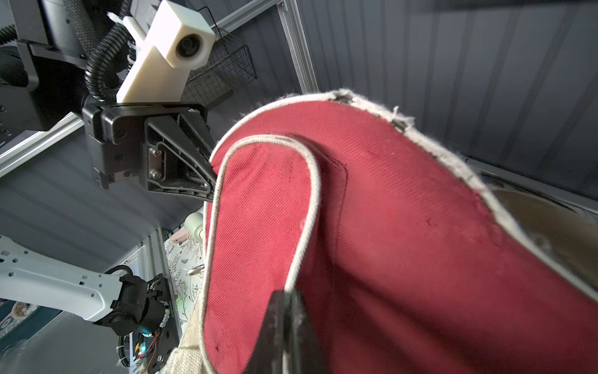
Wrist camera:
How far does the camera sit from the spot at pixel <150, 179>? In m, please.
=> The range from the camera to the spot at pixel <150, 179> is 0.175 metres.
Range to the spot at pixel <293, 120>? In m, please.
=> The camera sees the spot at pixel <293, 120> at a depth of 0.109 metres.
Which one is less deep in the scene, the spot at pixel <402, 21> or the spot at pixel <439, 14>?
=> From the camera's viewpoint, the closer of the spot at pixel <402, 21> and the spot at pixel <439, 14> is the spot at pixel <439, 14>.
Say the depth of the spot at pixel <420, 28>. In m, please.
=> The spot at pixel <420, 28> sits 0.410 metres from the camera.
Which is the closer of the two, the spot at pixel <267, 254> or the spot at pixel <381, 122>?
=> Of the spot at pixel <267, 254> and the spot at pixel <381, 122>, nearest the camera position is the spot at pixel <381, 122>.
